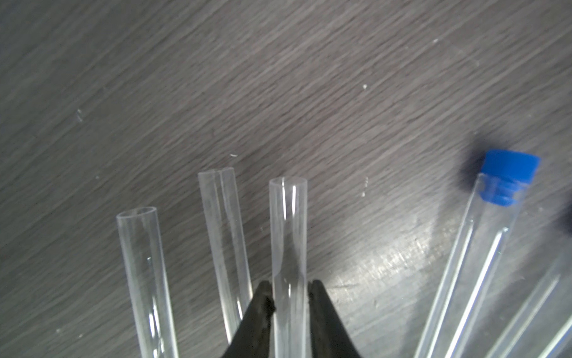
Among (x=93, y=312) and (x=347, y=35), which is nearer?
(x=347, y=35)

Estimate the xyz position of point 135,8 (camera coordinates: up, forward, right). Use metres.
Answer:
(0.071, 0.092, -0.067)

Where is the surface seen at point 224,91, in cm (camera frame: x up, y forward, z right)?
(3.8, 9.5, -2.8)

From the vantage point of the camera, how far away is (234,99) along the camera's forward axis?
96mm

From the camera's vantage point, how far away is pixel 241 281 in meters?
0.106

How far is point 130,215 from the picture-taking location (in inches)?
4.09

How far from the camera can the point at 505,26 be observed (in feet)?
0.288

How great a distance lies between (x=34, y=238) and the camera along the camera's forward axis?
107 millimetres

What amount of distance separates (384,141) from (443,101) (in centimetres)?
2.9

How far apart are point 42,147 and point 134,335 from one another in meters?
0.102

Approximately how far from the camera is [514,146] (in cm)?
9.4

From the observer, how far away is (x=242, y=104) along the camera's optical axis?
3.77 inches

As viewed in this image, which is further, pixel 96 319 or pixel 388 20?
pixel 96 319

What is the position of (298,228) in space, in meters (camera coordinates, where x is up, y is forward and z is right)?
(-0.022, 0.101, 0.006)

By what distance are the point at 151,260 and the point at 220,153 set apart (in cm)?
6.3

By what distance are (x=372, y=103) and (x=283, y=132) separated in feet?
0.136

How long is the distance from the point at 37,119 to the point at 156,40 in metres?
0.070

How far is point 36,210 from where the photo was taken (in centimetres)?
10.5

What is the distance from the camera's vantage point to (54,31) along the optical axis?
0.307 ft

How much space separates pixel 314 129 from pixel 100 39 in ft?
0.346
